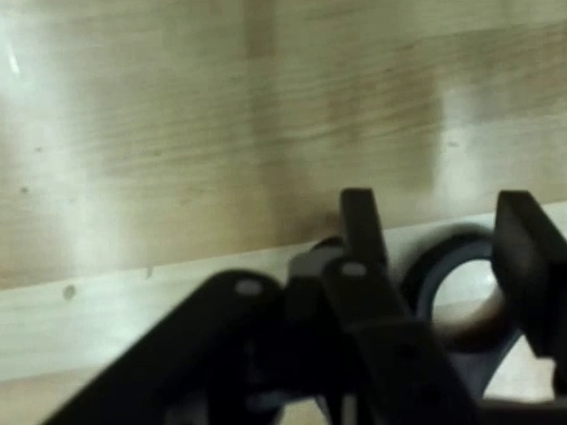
### If I'm looking through this camera, how far away is the point at (7, 167)?
a. 0.185 m b. 0.343 m c. 0.099 m d. 0.053 m
a. 0.185 m

### Which is the more distant of the point at (168, 151) and the point at (138, 367)?
a. the point at (168, 151) b. the point at (138, 367)
a. the point at (168, 151)

### What's the camera's distance to the point at (491, 349)?
a. 0.049 m b. 0.101 m c. 0.024 m d. 0.208 m
d. 0.208 m

### Give the 3D distance separating the point at (7, 167) and the point at (151, 207).
a. 0.038 m b. 0.064 m
a. 0.038 m

### Tell me the distance from the viewpoint to the point at (151, 207).
a. 0.111 m b. 0.037 m c. 0.064 m d. 0.192 m
d. 0.192 m

### Depth estimate for the point at (354, 145), please.
a. 0.191 m b. 0.095 m c. 0.047 m
a. 0.191 m

### Measure how far the point at (491, 349) and the point at (138, 367) are from each other.
a. 0.037 m b. 0.071 m c. 0.137 m d. 0.019 m
c. 0.137 m

### Depth of the point at (252, 257) from the viewer?
a. 0.611 m b. 0.114 m c. 0.199 m d. 0.349 m
c. 0.199 m

